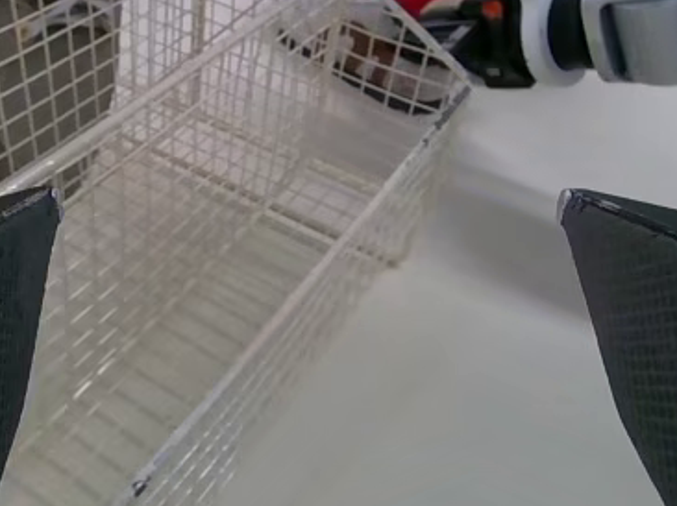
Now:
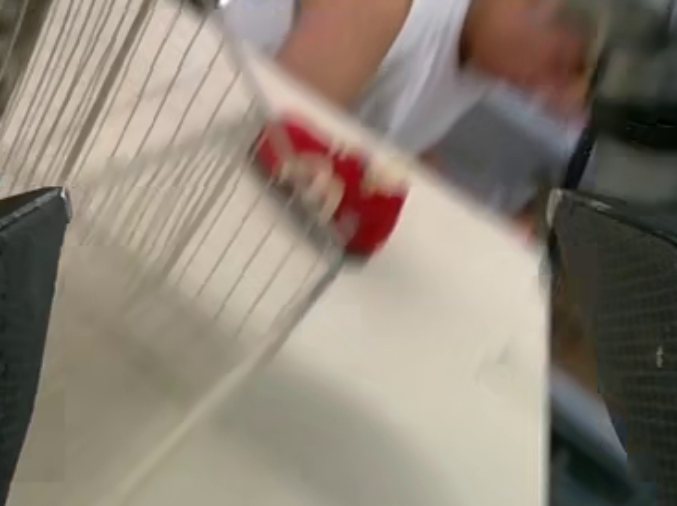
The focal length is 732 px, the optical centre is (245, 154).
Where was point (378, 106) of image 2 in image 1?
out of view
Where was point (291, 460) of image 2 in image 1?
[482, 288]
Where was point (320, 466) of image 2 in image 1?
[514, 287]
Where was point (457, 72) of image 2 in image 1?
out of view
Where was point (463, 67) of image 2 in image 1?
out of view
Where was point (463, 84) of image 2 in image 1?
out of view
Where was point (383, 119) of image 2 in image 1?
out of view
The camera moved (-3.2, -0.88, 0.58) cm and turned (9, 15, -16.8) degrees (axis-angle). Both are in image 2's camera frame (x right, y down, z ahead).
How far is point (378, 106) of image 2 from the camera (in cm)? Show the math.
Same point in image 1: out of view, so can't triangulate
Estimated depth ≈ 101.5 cm
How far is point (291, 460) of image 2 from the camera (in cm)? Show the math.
Same point in image 1: (482, 288)
Lens distortion: small
With the camera's turn undone = (482, 288) rotated by (-9, -15, 16.8) degrees = (226, 438)
Parallax in x = 226 − 291 = -65 px
Pixels from centre = 226 − 245 = -19 px
Depth = (focal length × move right − pixels from centre × move ahead) / parallax = (732 × (-3.2) − (-19) × 0.58) / (-65) = (-2342.4 − (-11.02)) / (-65) = -2331.38 / (-65) = 35.9 cm
